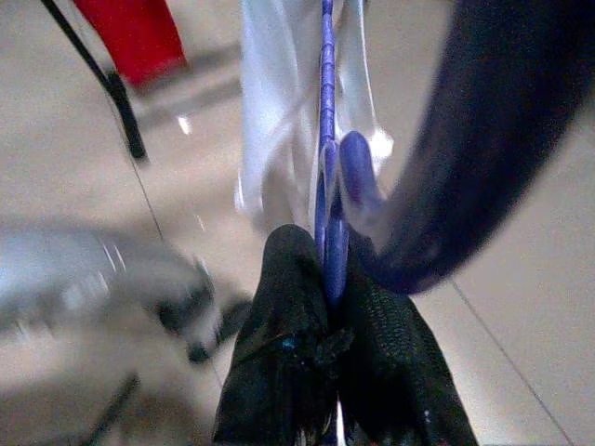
Depth estimate for the spot at pixel (523, 364), please. Answer in cm. Number only.
Answer:
74.8
Which of these is closer to the viewer: the spot at pixel (489, 94) or the spot at pixel (147, 154)?
Answer:
spot at pixel (489, 94)
Estimate how far from the lens the spot at pixel (442, 153) is. Answer in cm. Number only.
Answer:
6.1
Which one is farther, camera-wise: the spot at pixel (447, 125) or the spot at pixel (549, 385)?
Answer:
spot at pixel (549, 385)
Determine whether the spot at pixel (150, 200) is located at a distance greater than 50 cm from the camera. (Y/N)
Answer:
Y
The spot at pixel (489, 94) is how far from the spot at pixel (549, 385), in cm? Number only.
Answer:
88.4
